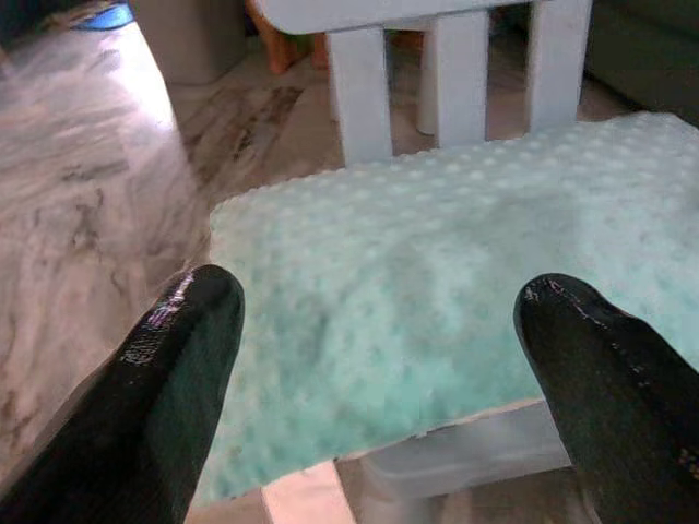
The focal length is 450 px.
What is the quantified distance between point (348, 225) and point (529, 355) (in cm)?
22.2

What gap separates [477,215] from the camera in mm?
302

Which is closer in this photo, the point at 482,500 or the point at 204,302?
the point at 204,302

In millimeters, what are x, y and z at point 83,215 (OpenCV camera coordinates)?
(-608, -99, 997)

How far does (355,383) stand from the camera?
0.257 metres

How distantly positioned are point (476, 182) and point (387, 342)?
0.140 metres

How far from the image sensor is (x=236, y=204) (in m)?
0.370

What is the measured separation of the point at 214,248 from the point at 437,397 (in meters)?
0.197

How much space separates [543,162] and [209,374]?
12.42 inches

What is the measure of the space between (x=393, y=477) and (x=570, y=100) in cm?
37.1

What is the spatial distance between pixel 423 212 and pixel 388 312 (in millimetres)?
82

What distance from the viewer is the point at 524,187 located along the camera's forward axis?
0.314m

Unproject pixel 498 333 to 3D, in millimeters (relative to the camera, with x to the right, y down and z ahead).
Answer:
(87, 44, 263)

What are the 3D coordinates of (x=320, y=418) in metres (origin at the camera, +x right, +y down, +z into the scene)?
(-0.018, 0.091, 0.252)

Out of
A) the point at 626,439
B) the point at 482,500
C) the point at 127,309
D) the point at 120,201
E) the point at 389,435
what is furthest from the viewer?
the point at 120,201

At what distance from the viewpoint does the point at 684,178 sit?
1.017ft

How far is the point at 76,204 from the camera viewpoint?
1.026 metres

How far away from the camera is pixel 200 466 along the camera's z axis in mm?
80

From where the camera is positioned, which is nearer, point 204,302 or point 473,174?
point 204,302

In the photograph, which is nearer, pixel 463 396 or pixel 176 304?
pixel 176 304

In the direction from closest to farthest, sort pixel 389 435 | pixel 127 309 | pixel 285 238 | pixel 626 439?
pixel 626 439
pixel 389 435
pixel 285 238
pixel 127 309

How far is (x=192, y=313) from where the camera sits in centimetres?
7.9

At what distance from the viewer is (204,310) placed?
8.2 cm
